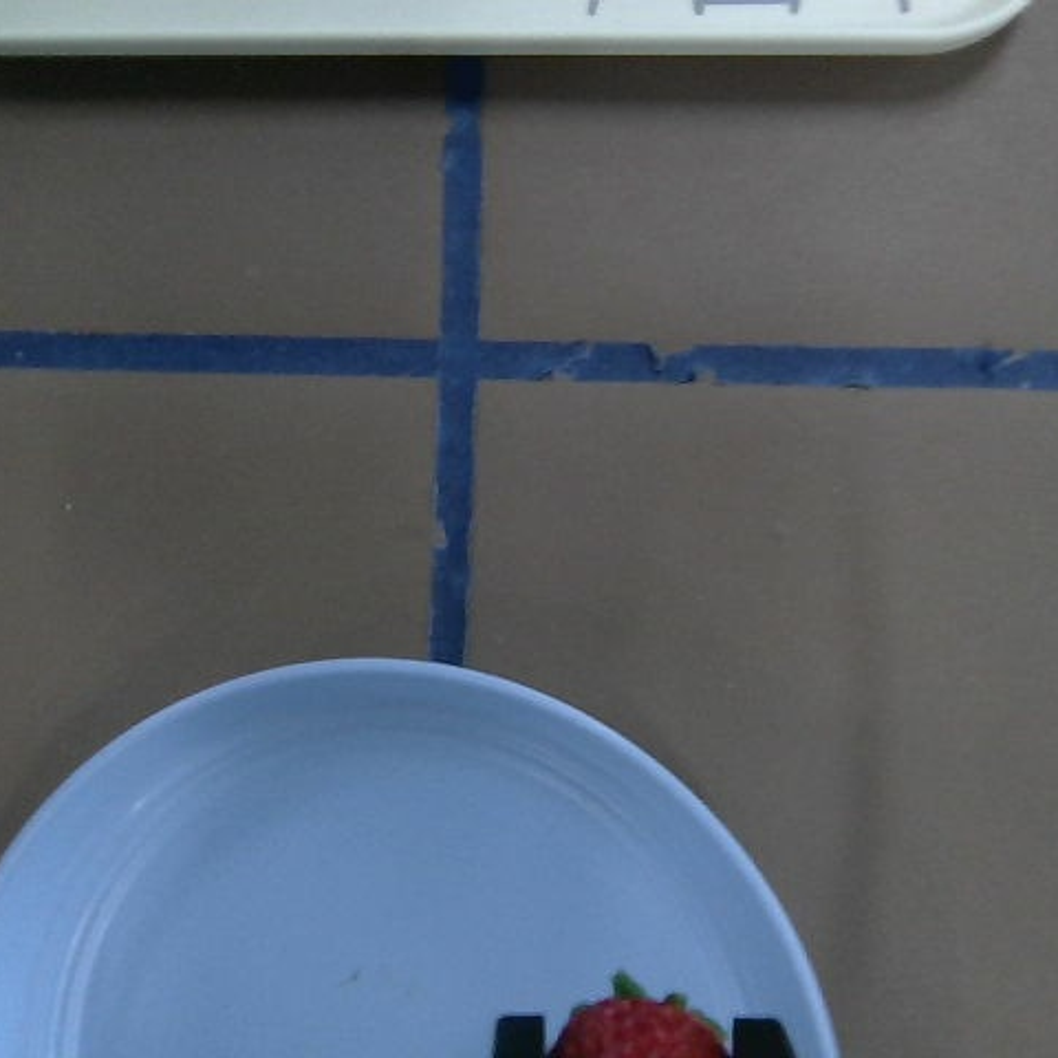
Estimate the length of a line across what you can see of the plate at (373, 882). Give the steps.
Actual size ≈ 16.6 cm
Opposite edges: (3, 858), (748, 858)
Apparent size = 748 − 3 = 745 px
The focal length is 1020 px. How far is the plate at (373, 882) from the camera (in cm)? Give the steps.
Distance = focal length × actual size ÷ apparent size = 1020 × 16.6 ÷ 745 = 22.7 cm
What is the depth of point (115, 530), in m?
0.26
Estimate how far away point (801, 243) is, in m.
0.25
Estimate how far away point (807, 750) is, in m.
0.24
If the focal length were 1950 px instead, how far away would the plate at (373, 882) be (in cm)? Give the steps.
Distance = focal length × actual size ÷ apparent size = 1950 × 16.6 ÷ 745 = 43.4 cm
